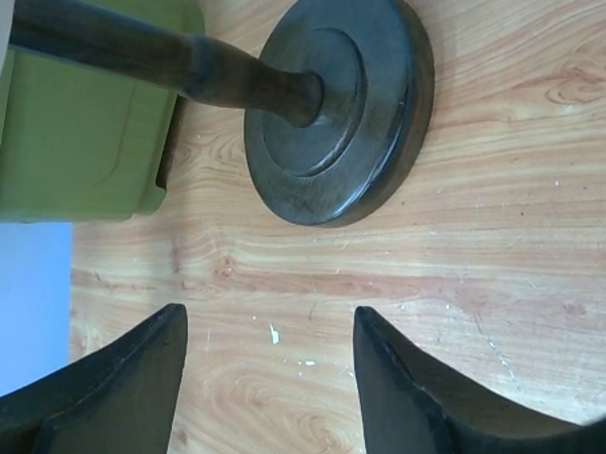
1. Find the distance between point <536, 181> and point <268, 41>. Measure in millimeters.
217 millimeters
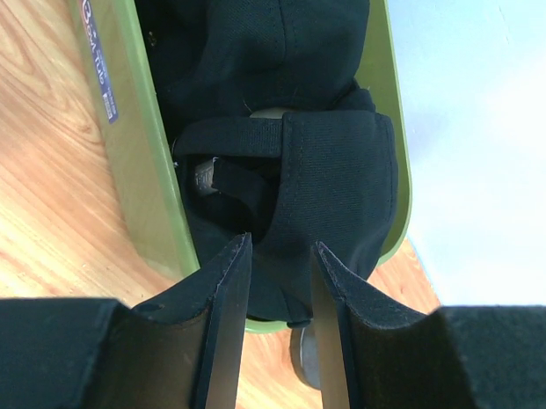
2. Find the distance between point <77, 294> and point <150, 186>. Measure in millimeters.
165 millimeters
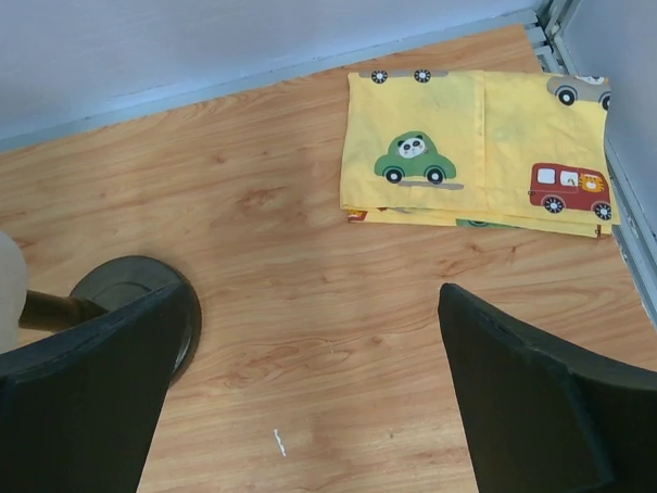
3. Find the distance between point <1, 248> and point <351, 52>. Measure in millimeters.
443 millimeters
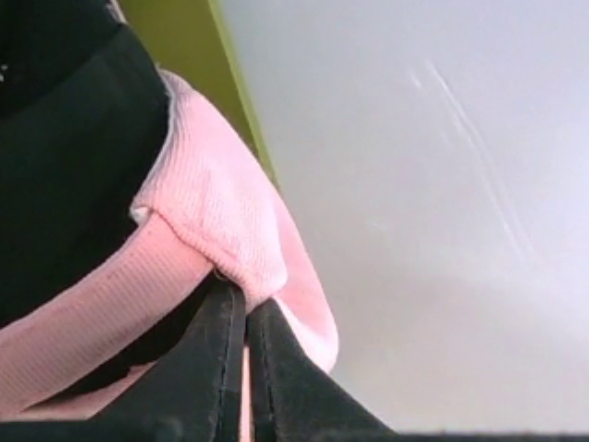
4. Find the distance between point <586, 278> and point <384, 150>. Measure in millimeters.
138 millimeters
